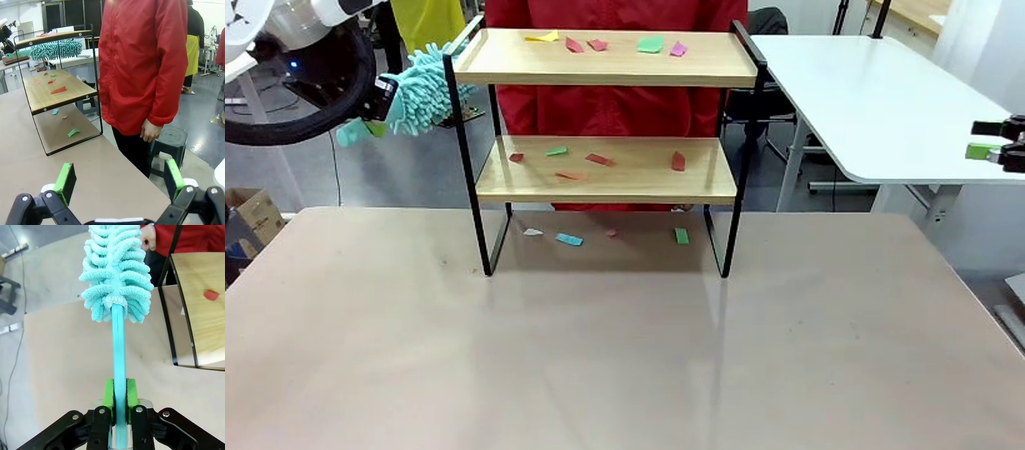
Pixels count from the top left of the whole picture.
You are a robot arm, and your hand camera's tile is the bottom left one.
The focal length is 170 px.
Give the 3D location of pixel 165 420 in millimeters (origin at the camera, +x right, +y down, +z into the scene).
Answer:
(32, 50, 91)

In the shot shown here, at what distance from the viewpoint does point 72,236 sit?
1.55 metres

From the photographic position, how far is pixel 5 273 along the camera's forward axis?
5.299 ft

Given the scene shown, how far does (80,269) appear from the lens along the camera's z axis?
1.46 metres

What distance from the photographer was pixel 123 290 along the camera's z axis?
0.434 ft

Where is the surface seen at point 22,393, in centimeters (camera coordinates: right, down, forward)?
(-83.1, 51.4, 135.2)

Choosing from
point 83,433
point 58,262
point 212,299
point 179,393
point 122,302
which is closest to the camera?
point 83,433

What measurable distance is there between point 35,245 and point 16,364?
4.363 feet

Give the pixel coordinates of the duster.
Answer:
(117, 276)

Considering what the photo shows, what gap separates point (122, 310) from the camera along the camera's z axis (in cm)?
13.3

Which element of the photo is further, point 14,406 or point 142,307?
point 14,406

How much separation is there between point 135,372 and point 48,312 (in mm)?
289

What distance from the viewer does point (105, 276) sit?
13.3cm

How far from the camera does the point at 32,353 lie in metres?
0.45

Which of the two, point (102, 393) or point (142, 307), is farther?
point (102, 393)

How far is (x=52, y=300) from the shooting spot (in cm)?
145.6

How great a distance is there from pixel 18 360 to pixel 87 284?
0.94 m

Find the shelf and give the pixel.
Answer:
(216, 309)

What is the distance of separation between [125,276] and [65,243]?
1.77 m

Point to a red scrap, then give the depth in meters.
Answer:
[211,295], 0.246 meters
